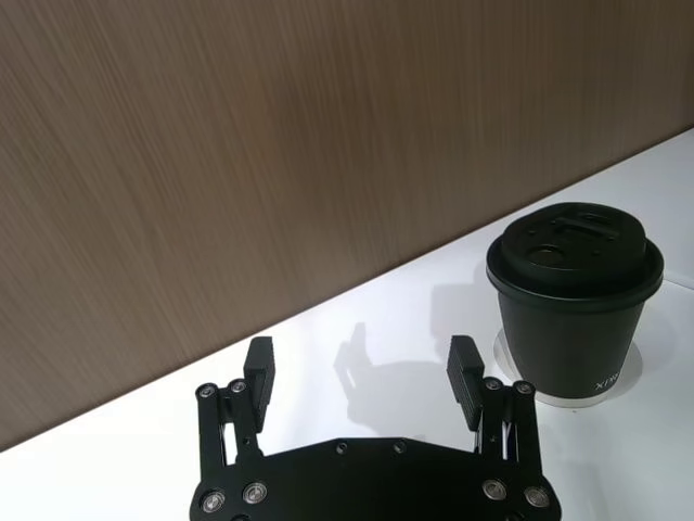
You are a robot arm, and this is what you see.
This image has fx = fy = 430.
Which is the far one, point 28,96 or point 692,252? point 692,252
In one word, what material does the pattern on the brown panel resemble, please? Wood
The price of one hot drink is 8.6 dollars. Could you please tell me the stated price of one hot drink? 8.6 dollars
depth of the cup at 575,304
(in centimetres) 20.7
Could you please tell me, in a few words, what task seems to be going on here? Possibly reaching for a cup
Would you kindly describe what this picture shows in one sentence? An open black gripper is over a white surface, with a dark lidded cup to the right and a brown wood-grain panel behind.
